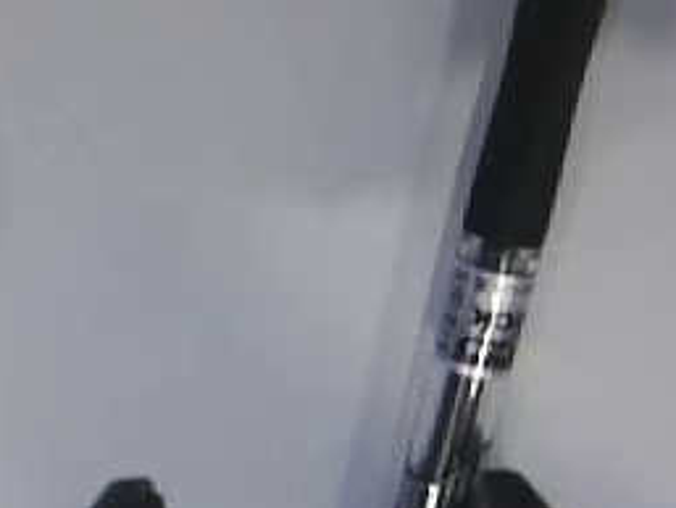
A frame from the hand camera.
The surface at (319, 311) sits 19.1 cm from the camera.
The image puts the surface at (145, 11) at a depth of 18.0 cm.
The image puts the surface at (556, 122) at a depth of 17.4 cm.
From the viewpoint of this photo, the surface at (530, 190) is 17.6 cm away.
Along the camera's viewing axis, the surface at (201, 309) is 19.1 cm out.
